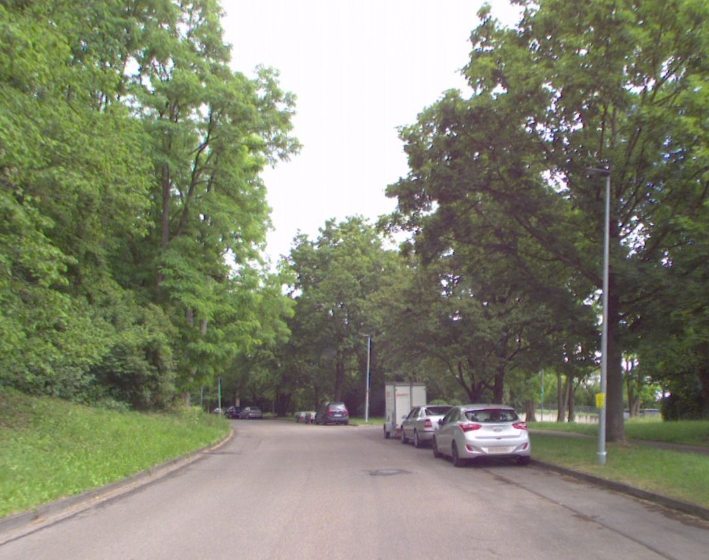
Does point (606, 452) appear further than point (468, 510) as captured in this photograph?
Yes

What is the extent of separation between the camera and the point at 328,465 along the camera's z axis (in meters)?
15.5

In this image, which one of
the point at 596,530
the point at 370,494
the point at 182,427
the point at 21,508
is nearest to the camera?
the point at 596,530

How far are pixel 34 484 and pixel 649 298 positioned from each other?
1373 centimetres

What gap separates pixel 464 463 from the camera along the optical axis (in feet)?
48.4

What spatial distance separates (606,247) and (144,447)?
1204 centimetres

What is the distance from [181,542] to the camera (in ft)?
23.2

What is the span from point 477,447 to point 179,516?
7.72m

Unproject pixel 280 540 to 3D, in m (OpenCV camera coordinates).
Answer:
(-0.84, 2.88, 6.99)

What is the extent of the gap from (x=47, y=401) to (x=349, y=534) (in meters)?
13.4

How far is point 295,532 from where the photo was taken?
24.1 feet

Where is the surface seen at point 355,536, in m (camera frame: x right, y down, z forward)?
(0.01, 2.91, 7.13)

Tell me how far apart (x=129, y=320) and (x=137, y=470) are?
34.8ft

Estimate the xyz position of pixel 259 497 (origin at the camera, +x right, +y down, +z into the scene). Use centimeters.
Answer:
(-155, 353, 1038)

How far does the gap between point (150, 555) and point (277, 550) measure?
1.30 m

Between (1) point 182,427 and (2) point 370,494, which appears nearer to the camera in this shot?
(2) point 370,494

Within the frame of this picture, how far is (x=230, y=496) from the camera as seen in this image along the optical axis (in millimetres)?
10439

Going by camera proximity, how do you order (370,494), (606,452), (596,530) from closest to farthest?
(596,530)
(370,494)
(606,452)

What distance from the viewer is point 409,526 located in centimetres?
757

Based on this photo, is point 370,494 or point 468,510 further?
point 370,494

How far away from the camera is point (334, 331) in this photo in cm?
4585

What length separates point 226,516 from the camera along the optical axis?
8787mm

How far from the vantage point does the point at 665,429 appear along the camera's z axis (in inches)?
1049
